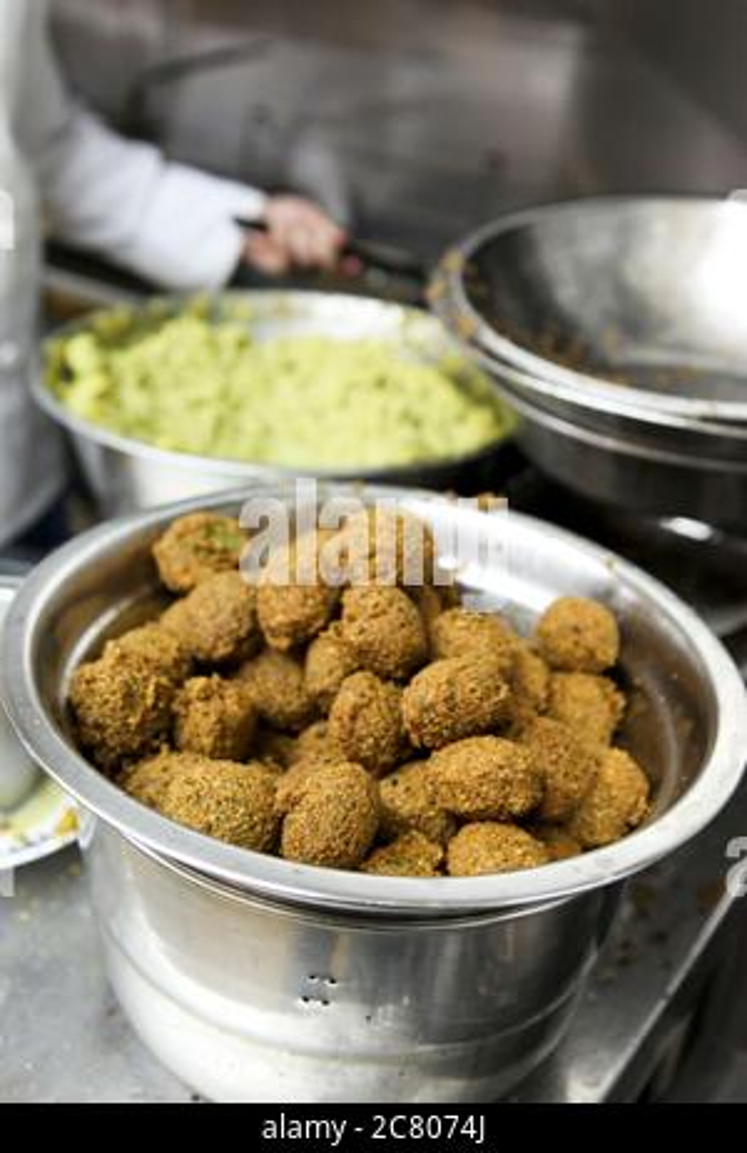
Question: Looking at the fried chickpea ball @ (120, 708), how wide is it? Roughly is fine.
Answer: Around 5 centimeters across.

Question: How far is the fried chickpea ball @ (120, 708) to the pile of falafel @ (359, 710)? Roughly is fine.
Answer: It comes to 11 centimeters.

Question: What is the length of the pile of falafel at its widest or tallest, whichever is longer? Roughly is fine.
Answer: 27 centimeters, roughly.

